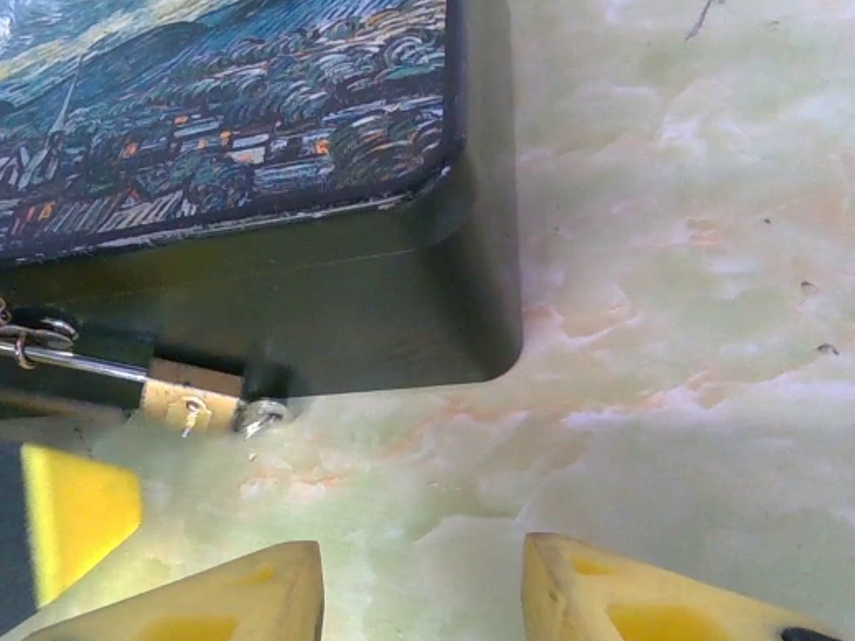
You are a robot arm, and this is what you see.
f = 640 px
Query: You're looking through the wrist camera. How would you move to aim straight at the painted tin box at column 191, row 78?
Result: Left 5.4 cm, up 6.0 cm
Query: For the padlock at column 191, row 393, what's the left/right correction for the gripper?
Result: Left 6.2 cm
Query: Sideways move to line up with the key at column 267, row 412, please.
Result: Left 4.5 cm
Query: Please estimate how far the painted tin box at column 191, row 78 lies ahead of the gripper tips along its pointing axis.
Result: 9.2 cm
